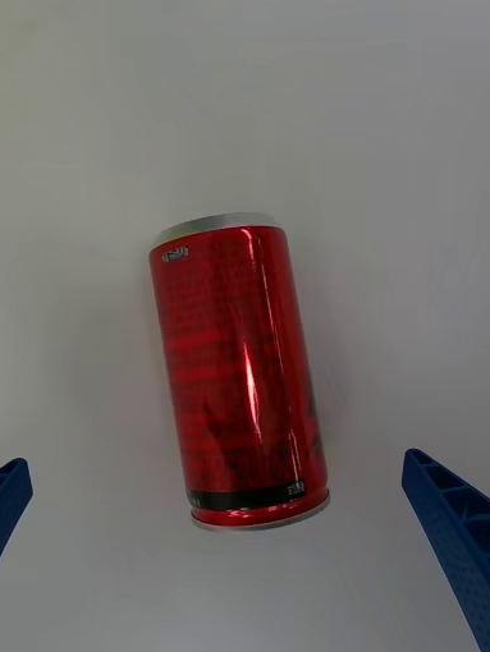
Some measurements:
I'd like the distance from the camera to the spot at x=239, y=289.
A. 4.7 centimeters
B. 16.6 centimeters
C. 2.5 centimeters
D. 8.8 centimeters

B. 16.6 centimeters

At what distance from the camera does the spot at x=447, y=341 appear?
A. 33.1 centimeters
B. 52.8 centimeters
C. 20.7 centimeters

C. 20.7 centimeters

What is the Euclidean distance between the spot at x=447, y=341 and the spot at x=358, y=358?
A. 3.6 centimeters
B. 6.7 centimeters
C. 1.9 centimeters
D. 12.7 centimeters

A. 3.6 centimeters

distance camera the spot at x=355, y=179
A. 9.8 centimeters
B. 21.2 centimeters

B. 21.2 centimeters

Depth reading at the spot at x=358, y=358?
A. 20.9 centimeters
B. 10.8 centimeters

A. 20.9 centimeters

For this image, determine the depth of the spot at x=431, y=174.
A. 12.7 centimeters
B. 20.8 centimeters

B. 20.8 centimeters

